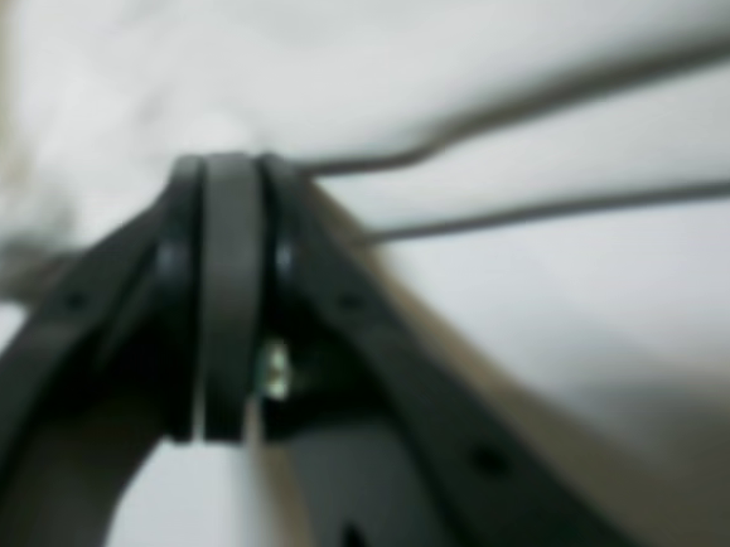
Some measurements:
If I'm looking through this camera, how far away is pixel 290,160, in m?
The depth is 0.112 metres.

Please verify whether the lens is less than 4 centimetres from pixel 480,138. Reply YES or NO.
NO

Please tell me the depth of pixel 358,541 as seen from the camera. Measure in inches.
The camera is 3.3 inches from pixel 358,541.

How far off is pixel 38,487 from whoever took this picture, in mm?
64 millimetres or so.

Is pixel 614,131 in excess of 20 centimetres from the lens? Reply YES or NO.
NO

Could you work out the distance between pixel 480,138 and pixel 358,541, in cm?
Around 5.9 centimetres.

